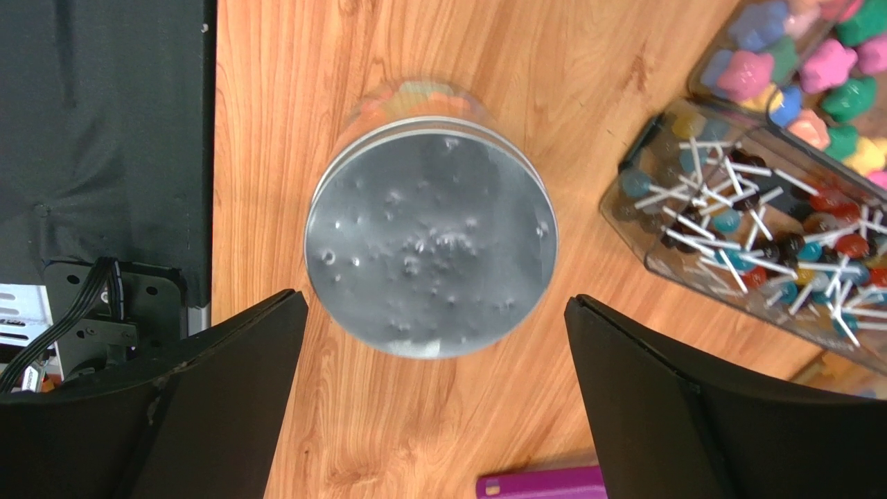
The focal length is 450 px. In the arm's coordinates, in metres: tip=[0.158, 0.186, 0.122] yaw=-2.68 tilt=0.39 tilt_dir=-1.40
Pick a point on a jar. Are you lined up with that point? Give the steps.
Jar: at (430, 250)
Going straight down, the gripper lands at: (435, 294)
Gap right in the image ~ -0.001 m
Gap up in the image ~ 0.016 m
Image right, in the arm's axes = (cos(yaw), sin(yaw)) = (cos(-2.68), sin(-2.68)) = (-0.895, -0.445)
Image up, in the arm's axes = (-sin(yaw), cos(yaw)) = (0.445, -0.895)
Move = gap right * image right + gap up * image up = -0.001 * (-0.895, -0.445) + 0.016 * (0.445, -0.895) = (0.008, -0.014) m
New position = tip + move = (0.158, 0.186) + (0.008, -0.014) = (0.166, 0.172) m
Distance to move = sqrt(0.008**2 + (-0.014)**2) = 0.016 m
Lined up (within 0.02 m)? 0.016 < 0.02, so yes
